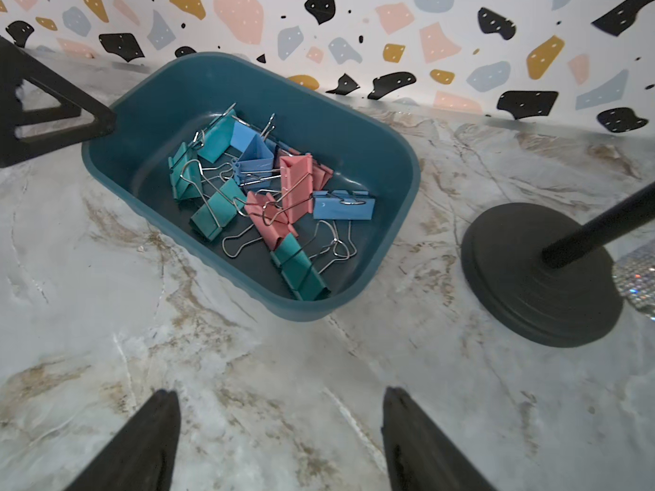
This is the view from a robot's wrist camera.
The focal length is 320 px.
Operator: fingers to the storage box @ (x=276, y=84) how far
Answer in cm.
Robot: 25.1
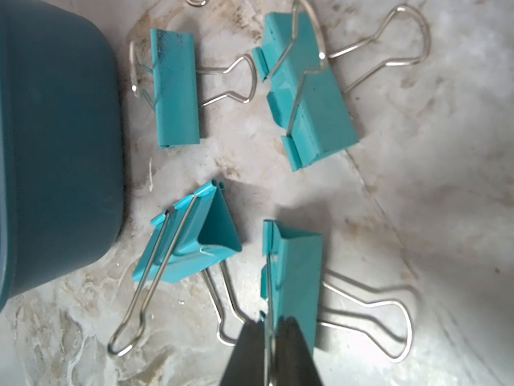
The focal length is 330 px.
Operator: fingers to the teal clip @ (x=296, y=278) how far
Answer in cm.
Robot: 2.4
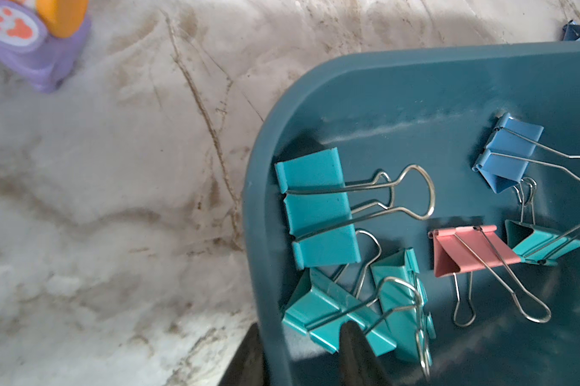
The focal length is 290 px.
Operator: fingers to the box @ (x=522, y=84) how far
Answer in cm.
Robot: 16.9
